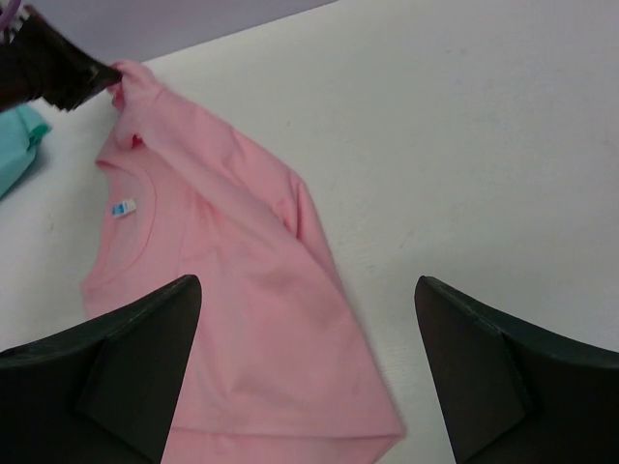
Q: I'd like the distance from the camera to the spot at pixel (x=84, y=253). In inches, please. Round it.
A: Around 18 inches.
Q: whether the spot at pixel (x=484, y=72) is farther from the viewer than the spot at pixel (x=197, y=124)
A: No.
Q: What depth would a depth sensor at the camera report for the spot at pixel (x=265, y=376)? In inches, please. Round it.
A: Around 13 inches.
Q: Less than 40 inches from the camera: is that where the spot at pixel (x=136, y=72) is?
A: Yes.
